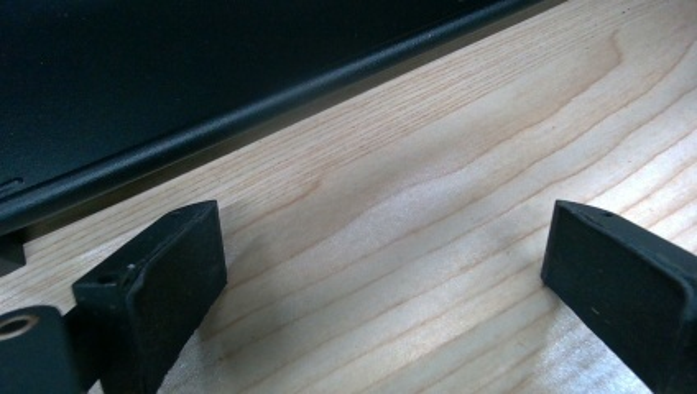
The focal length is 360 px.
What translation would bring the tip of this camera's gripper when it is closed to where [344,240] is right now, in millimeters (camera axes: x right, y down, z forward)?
(-11, 7, 5)

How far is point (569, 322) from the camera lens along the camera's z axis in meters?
0.109

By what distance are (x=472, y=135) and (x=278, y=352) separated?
0.331 ft

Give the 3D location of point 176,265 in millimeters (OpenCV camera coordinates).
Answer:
(-35, 14, 71)

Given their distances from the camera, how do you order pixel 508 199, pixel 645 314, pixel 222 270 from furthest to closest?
pixel 508 199, pixel 222 270, pixel 645 314

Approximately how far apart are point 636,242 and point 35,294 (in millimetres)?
159

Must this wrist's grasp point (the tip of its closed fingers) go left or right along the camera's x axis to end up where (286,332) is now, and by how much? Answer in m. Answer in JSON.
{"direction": "left", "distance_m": 0.028}

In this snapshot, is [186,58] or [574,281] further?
[186,58]

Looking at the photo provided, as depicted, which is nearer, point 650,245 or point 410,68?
point 650,245

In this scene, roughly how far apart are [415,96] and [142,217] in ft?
0.359

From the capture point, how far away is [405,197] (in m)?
0.124

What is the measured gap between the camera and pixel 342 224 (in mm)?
120

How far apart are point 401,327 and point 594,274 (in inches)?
2.09

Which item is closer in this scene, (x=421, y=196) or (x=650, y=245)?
(x=650, y=245)

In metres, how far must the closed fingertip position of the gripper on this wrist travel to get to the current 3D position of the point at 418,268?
0.020

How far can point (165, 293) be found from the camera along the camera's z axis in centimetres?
6.7

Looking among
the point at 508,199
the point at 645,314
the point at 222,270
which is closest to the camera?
the point at 645,314

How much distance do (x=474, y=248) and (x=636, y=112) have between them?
9.0 centimetres

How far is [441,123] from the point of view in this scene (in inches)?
5.37

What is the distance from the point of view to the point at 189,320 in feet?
0.253

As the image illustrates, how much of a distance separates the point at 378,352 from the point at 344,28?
0.114 metres

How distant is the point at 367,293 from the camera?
111mm

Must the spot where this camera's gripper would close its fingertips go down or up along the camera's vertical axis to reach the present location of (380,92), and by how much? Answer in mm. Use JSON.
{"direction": "up", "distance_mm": 49}

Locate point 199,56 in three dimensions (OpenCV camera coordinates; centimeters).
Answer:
(-5.5, -5.2, 13.0)

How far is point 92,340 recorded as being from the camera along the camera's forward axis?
5.8 centimetres

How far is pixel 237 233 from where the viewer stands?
0.390 ft

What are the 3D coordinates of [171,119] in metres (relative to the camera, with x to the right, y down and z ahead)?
(-0.060, -0.027, 0.120)
